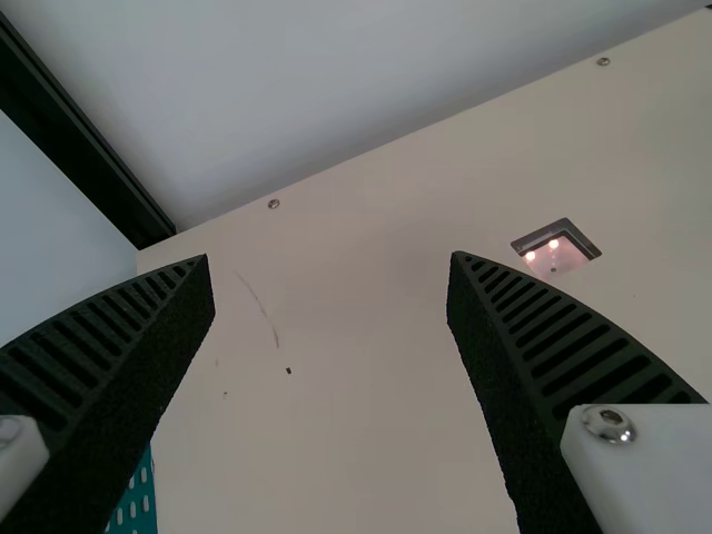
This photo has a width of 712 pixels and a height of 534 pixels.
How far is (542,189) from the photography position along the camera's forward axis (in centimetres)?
43.6

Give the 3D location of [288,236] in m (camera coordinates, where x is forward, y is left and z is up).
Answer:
(0.468, 0.073, 0.026)

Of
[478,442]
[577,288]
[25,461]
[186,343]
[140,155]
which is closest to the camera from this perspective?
[25,461]

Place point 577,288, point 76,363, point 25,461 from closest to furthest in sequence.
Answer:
point 25,461 < point 76,363 < point 577,288

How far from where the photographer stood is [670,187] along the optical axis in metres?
0.405

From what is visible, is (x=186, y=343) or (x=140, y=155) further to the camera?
(x=140, y=155)

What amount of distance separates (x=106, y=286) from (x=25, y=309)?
10.2 cm

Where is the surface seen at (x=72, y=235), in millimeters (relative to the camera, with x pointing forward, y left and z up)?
(513, 338, 30)

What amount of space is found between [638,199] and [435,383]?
0.858ft

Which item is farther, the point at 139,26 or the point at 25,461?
the point at 139,26

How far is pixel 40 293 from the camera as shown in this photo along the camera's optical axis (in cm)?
55.1

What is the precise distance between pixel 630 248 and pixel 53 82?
529 mm

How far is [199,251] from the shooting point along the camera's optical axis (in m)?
0.482

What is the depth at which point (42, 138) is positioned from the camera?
38.3 cm

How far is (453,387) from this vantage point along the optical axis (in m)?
0.339

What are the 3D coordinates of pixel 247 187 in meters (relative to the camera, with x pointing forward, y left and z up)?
(0.549, 0.138, 0.092)

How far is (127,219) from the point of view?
0.472m

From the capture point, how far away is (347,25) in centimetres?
45.9

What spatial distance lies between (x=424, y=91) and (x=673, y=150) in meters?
0.279

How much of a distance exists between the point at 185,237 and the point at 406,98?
318 millimetres

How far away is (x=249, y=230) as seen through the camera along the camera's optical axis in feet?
1.589

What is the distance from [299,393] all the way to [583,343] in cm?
30.4

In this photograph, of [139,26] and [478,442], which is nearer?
[478,442]
